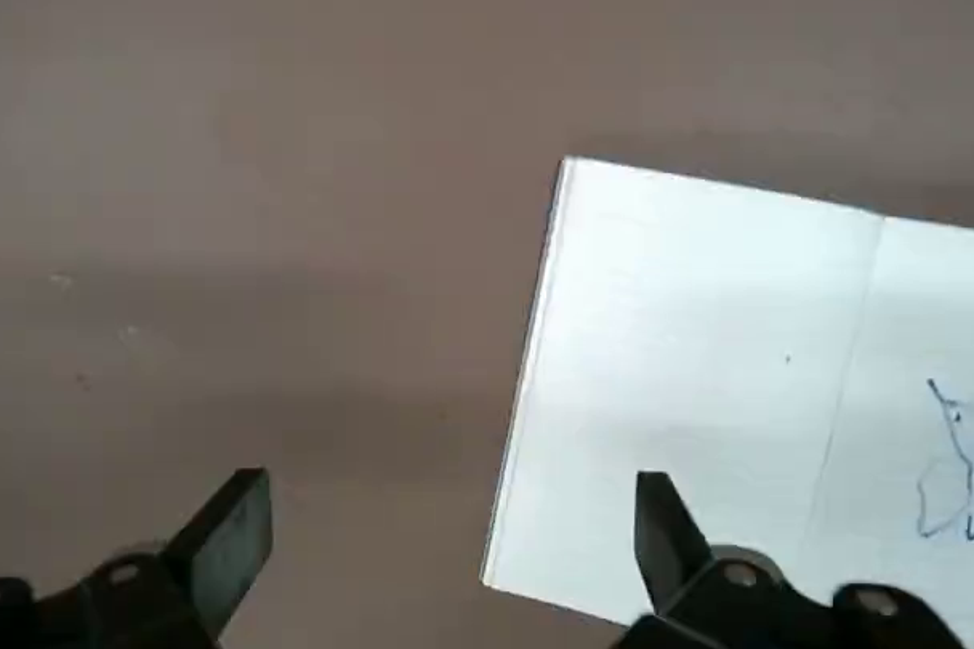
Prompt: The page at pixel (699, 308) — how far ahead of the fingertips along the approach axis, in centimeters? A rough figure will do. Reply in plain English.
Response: 14 centimetres ahead.

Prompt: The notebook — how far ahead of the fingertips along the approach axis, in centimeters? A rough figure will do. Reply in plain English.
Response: 13 centimetres ahead.

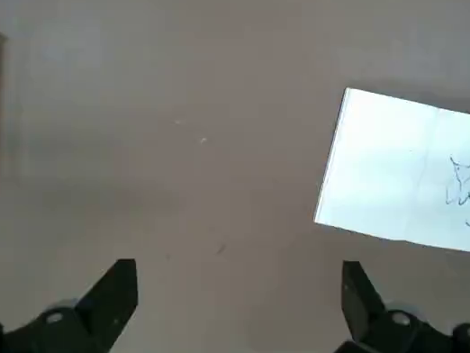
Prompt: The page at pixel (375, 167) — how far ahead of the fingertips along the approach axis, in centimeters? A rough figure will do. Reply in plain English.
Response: 38 centimetres ahead.

